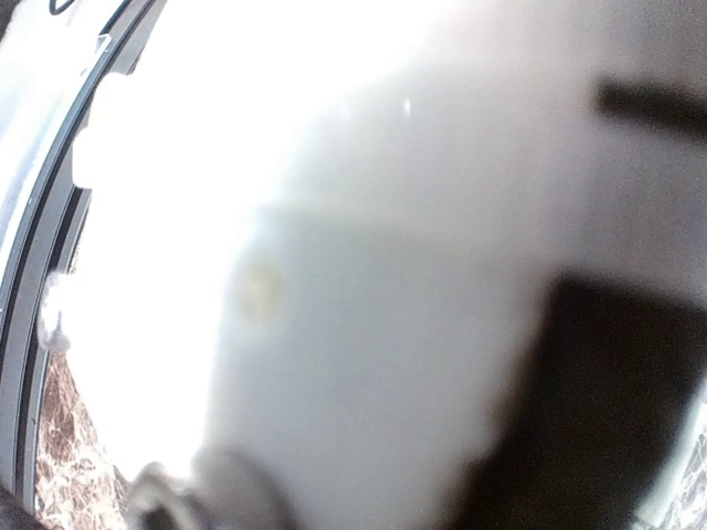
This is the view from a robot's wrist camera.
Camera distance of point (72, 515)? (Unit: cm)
11.9 centimetres.
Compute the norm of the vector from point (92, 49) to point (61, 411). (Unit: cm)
23.0 centimetres.
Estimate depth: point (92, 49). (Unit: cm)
19.3 centimetres.
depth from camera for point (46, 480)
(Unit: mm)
125 millimetres.
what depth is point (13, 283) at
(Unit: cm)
15.4 centimetres.
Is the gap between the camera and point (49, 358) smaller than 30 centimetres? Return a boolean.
True
